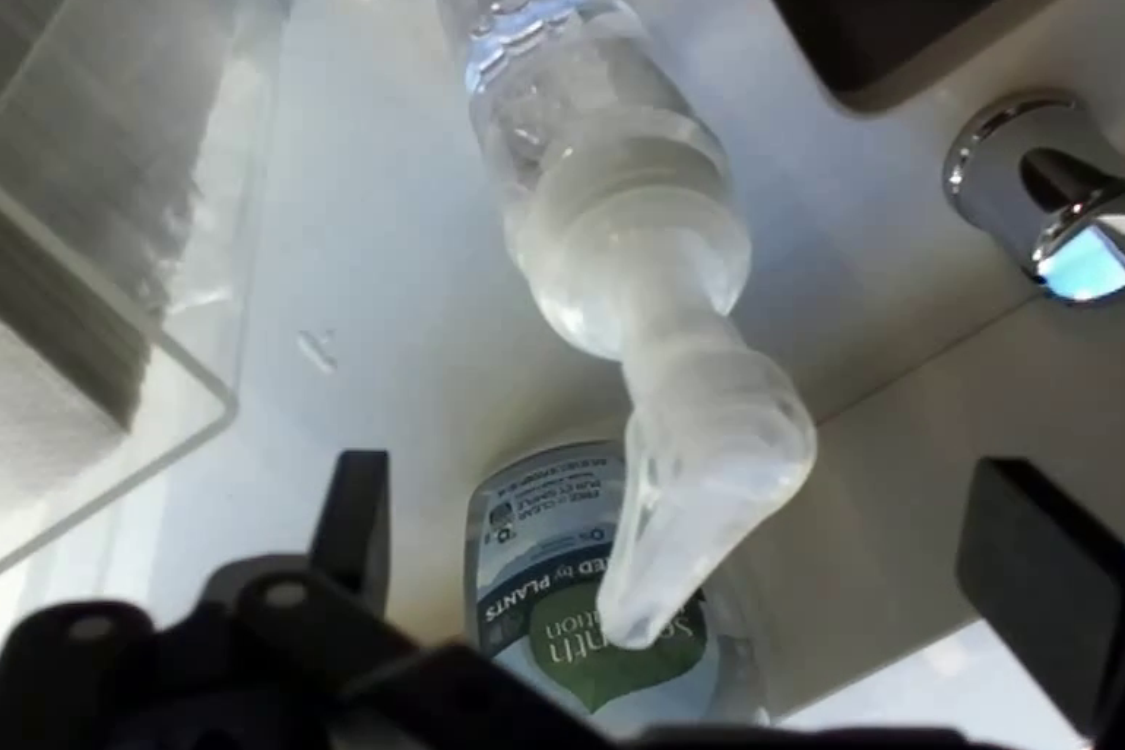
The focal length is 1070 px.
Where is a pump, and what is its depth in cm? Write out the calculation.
Position in the image: (642, 239)
Edge pixels: (528, 285), (747, 227)
Apparent size = √((747 - 528)² + (285 - 227)²) = 227 px
Physical size ≈ 4.1 cm
Distance from the camera = focal length · physical size / apparent size = 1070 · 4.1 / 227 = 19.3 cm
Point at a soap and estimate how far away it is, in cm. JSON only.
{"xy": [538, 597], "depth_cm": 33.4}
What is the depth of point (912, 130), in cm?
32.9
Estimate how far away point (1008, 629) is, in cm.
14.8
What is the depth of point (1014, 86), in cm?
32.5
